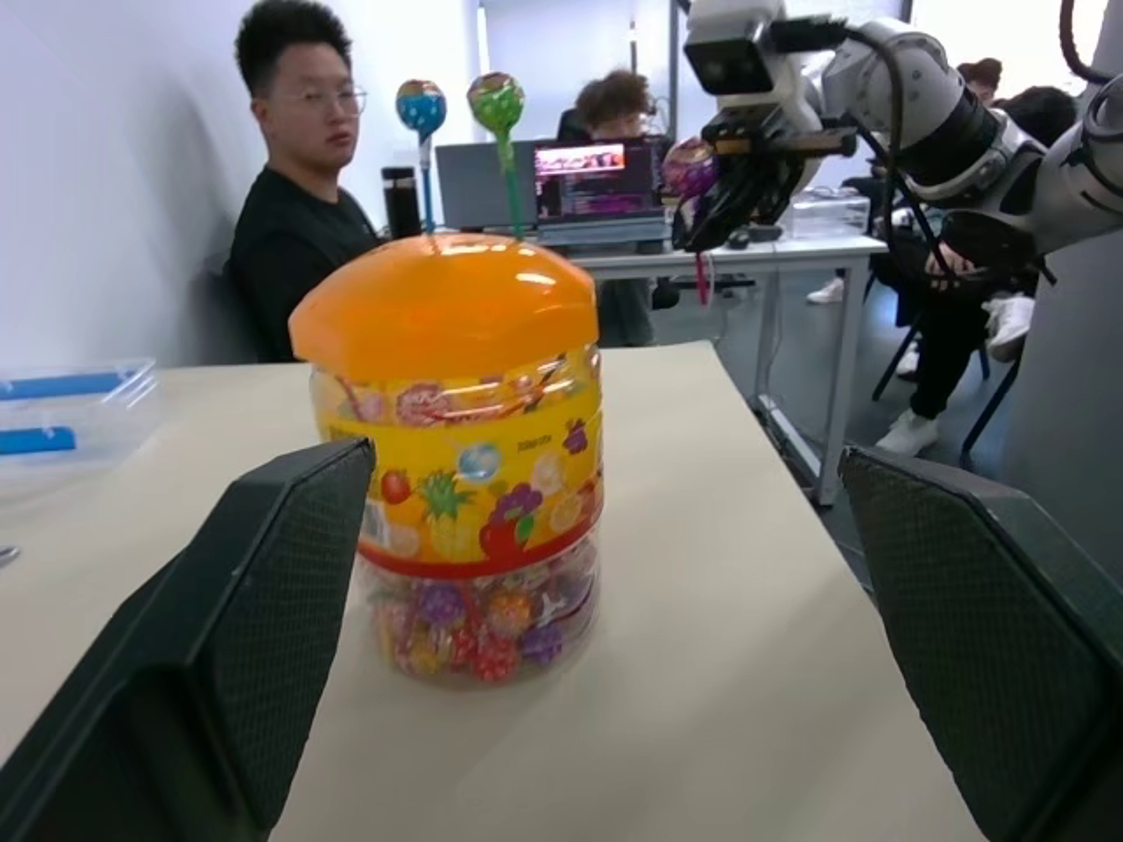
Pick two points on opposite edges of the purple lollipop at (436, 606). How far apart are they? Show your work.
Real size ≈ 2.3 cm
Edge pixels: (418, 606), (464, 606)
Size in pixels = 464 - 418 = 46 px
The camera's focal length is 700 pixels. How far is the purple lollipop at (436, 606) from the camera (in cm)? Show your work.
Distance = focal length * real size / size in pixels = 700 * 2.3 / 46 = 35.0 cm
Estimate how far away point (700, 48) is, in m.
0.37
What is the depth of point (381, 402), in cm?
30.3
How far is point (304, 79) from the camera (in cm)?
105.2
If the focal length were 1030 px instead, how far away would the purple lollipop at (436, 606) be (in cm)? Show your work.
Distance = focal length * real size / size in pixels = 1030 * 2.3 / 46 = 51.5 cm
